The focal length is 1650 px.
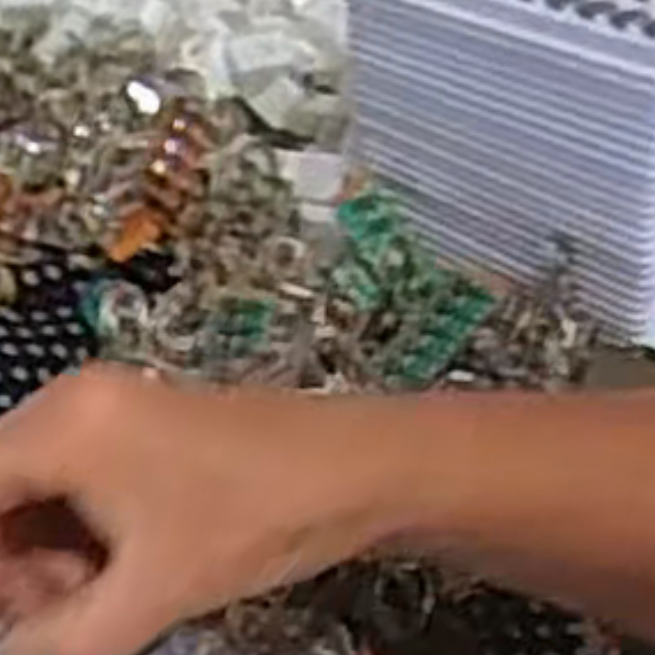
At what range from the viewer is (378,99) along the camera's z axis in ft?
2.03

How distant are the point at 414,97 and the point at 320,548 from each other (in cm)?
23.7

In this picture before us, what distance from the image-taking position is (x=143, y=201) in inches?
24.24

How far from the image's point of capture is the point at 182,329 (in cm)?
57.4

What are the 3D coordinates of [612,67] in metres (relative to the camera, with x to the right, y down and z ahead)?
(0.092, -0.083, 0.552)

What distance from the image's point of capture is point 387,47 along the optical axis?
60.3cm

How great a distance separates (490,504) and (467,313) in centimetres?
16.3

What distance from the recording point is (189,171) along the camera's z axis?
2.045ft

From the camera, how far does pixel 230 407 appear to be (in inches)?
16.67

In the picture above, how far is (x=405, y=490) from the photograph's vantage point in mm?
426

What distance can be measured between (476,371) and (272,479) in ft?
0.60

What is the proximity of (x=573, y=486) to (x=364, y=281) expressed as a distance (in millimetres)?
194

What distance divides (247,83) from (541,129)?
0.475 ft

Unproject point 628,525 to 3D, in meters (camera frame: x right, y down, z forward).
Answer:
(0.079, 0.052, 0.437)

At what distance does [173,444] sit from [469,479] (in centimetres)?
7.9

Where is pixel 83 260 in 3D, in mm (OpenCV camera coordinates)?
(-90, -25, 611)

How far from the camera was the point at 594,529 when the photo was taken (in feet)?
1.44

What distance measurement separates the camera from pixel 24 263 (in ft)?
2.01
